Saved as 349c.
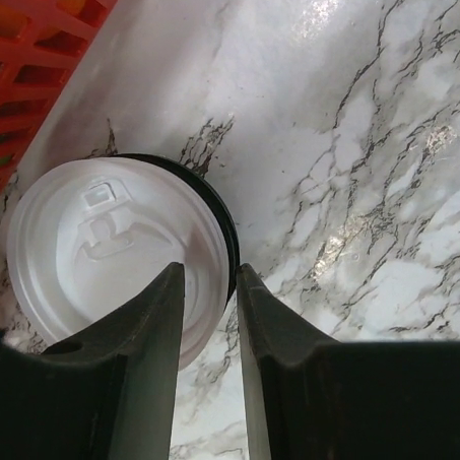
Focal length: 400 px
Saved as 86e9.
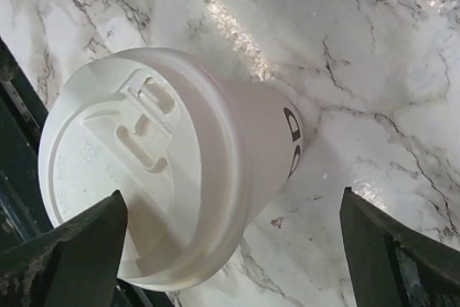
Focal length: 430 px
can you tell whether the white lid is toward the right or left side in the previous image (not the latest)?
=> left
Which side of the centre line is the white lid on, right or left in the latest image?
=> left
